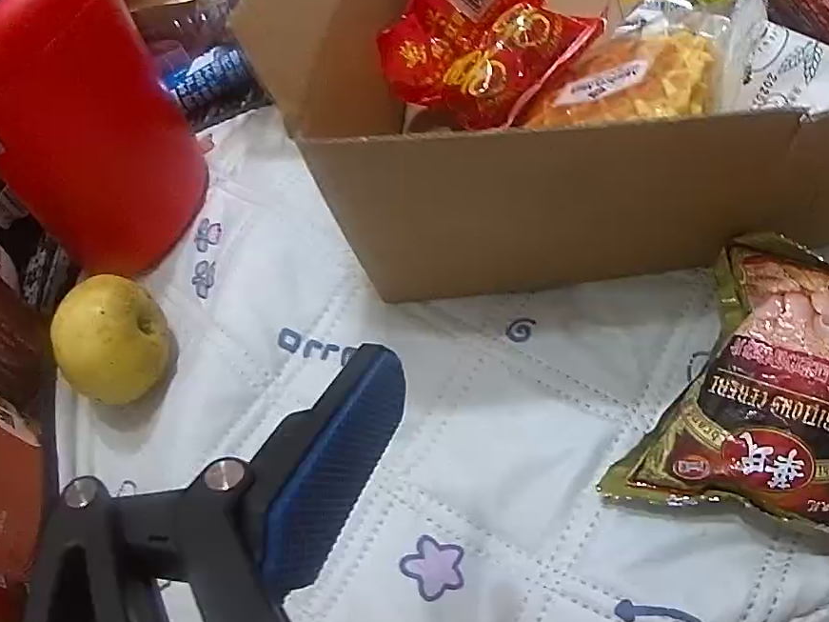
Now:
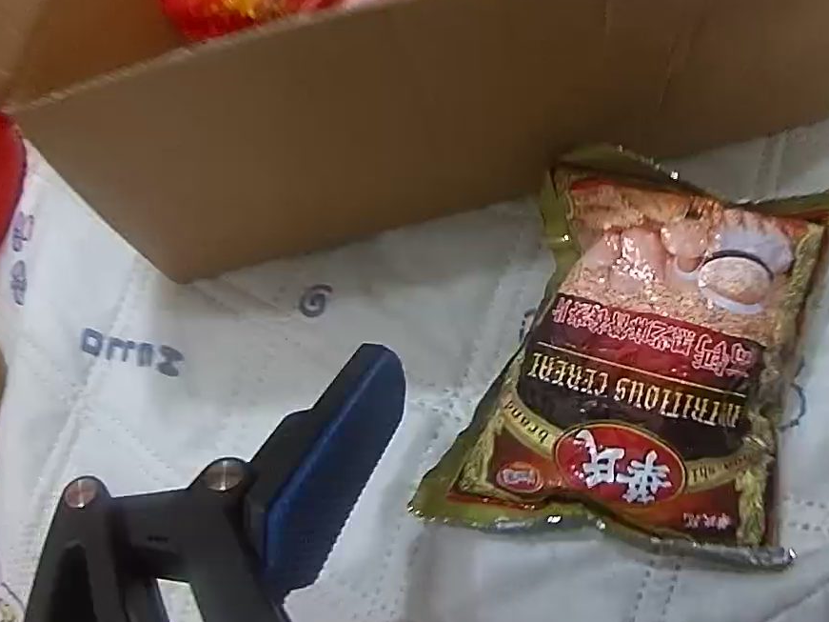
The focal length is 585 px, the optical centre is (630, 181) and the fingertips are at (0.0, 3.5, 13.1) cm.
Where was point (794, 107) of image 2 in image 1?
out of view
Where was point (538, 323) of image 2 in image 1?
[715, 357]
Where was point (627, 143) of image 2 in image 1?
[786, 233]
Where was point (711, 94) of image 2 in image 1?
out of view
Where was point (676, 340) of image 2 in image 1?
[818, 371]
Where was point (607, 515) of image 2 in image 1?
[750, 500]
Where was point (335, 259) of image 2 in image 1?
[536, 299]
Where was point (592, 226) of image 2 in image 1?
[762, 289]
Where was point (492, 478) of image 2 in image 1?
[668, 468]
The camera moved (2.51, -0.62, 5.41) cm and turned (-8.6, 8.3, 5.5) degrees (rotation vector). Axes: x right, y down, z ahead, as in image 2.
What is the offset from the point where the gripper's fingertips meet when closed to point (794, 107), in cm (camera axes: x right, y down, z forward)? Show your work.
Match in image 1: out of view, so can't triangulate
Depth by eye ≈ 17.8 cm
Right of the camera = (x - centre x) × depth / focal length = (794 - 630) × 17.8 / 585 = 5.0 cm
Down from the camera = (y - centre y) × depth / focal length = (107 - 181) × 17.8 / 585 = -2.3 cm
From the fingertips = (right, down, depth) - fingertips = (5.0, -2.3, 17.8) - (0.0, 3.5, 13.1) = (5.0, -5.8, 4.7) cm
Between the fingers? no
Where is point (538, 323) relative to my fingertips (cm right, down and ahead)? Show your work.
Match in image 1: (715, 357)
Lens distortion: too large to triangulate
Depth by eye ≈ 12.5 cm
Right of the camera = (x - centre x) × depth / focal length = (538 - 630) × 12.5 / 585 = -2.0 cm
Down from the camera = (y - centre y) × depth / focal length = (323 - 181) × 12.5 / 585 = 3.0 cm
From the fingertips = (right, down, depth) - fingertips = (-2.0, 3.0, 12.5) - (0.0, 3.5, 13.1) = (-2.0, -0.5, -0.6) cm
Between the fingers? maybe
